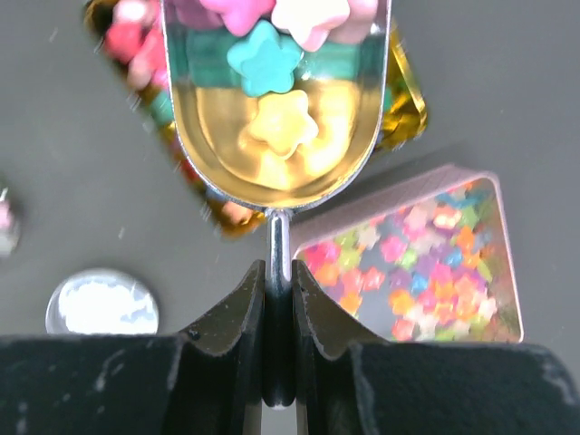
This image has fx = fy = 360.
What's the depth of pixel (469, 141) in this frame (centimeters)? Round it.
31 centimeters
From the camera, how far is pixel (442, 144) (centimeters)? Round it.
31 centimeters
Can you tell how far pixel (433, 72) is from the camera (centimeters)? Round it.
29 centimeters
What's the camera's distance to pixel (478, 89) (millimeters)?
300 millimeters
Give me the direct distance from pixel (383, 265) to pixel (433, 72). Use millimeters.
170 millimeters
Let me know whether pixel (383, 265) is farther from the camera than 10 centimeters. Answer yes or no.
Yes
